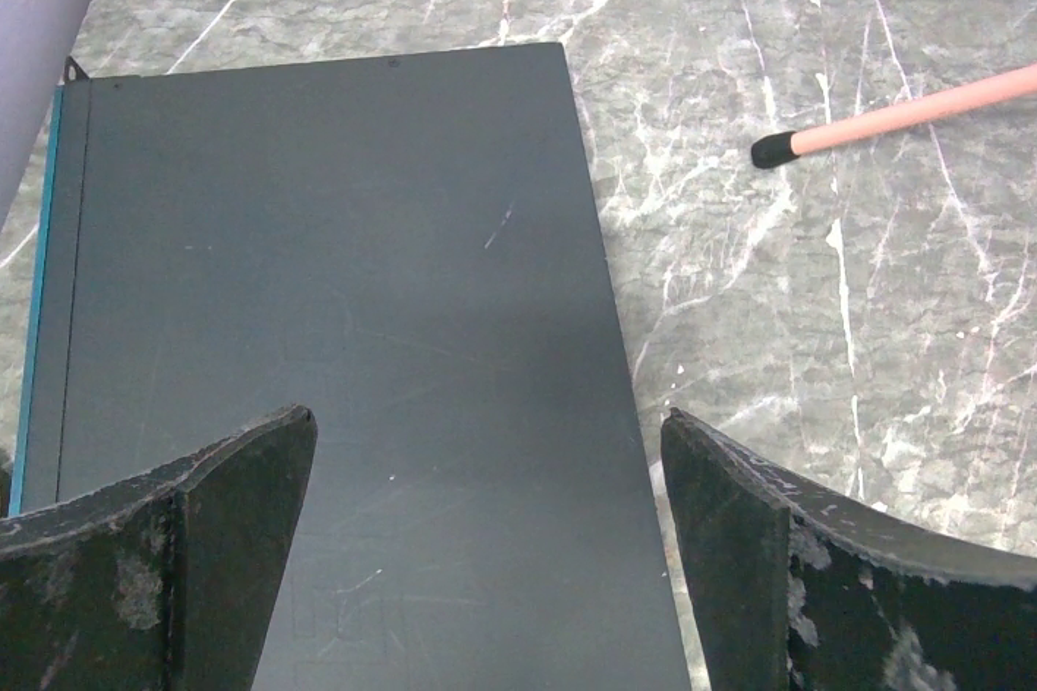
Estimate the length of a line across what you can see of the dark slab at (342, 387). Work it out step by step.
Physical size: about 28.5 cm
Opposite edges: (31, 412), (626, 365)
Size in the image = sqrt((626 - 31)^2 + (412 - 365)^2) = 597 px
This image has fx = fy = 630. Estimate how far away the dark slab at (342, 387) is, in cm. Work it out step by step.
Distance from the camera = focal length * physical size / size in the image = 630 * 28.5 / 597 = 30.1 cm
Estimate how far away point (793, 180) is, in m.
0.402
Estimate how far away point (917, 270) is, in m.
0.386
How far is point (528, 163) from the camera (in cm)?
34.7
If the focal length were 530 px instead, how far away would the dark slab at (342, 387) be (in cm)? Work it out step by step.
Distance from the camera = focal length * physical size / size in the image = 530 * 28.5 / 597 = 25.3 cm
